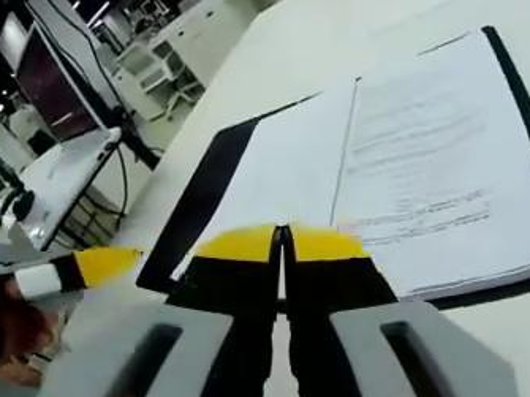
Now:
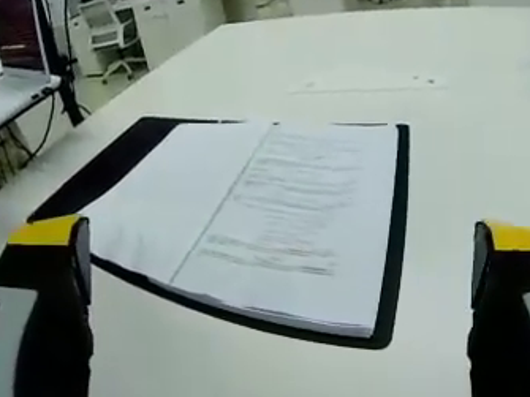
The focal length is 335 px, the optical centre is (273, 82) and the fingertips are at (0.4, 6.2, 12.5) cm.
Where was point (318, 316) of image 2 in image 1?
[497, 269]
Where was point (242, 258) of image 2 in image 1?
[385, 236]
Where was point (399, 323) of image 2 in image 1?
out of view
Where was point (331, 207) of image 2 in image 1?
[456, 140]
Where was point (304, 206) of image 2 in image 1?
[426, 151]
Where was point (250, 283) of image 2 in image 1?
[406, 261]
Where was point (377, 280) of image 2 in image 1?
out of view
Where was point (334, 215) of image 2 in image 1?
[463, 148]
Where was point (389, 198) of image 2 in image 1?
[513, 104]
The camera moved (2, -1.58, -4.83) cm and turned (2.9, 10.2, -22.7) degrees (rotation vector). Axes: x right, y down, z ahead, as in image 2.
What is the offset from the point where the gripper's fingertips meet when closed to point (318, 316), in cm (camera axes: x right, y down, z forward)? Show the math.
In image 1: (497, 269)
Lens distortion: too large to triangulate
Depth by eye ≈ 21.0 cm
Right of the camera ≈ 3.4 cm
Down from the camera ≈ 18.0 cm
From the fingertips = (right, down, depth) − fingertips = (3.4, 18.0, 21.0) − (0.4, 6.2, 12.5) = (3.0, 11.8, 8.5) cm
Would the fingertips close on that exact spot? no
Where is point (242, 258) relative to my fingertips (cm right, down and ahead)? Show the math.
In image 1: (385, 236)
Lens distortion: large, but it mostly cancels out here
Corrected for the turn = (385, 236) rotated by (-2.9, -10.2, 22.7) degrees = (255, 272)
Shift in y = 272 − 258 = 14 px
Pixels from centre = 272 − 82 = 190 px
Depth = (focal length × move down − pixels from centre × move ahead) / shift = (335 × (-1.58) − 190 × (-4.83)) / 14 = (-529.3 − (-917.7)) / 14 = 388.4 / 14 = 27.7 cm
Right of the camera ≈ -2.9 cm
Down from the camera ≈ 16.1 cm
From the fingertips = (right, down, depth) − fingertips = (-2.9, 16.1, 27.7) − (0.4, 6.2, 12.5) = (-3.3, 9.9, 15.2) cm
Would the fingertips close on that exact spot? no
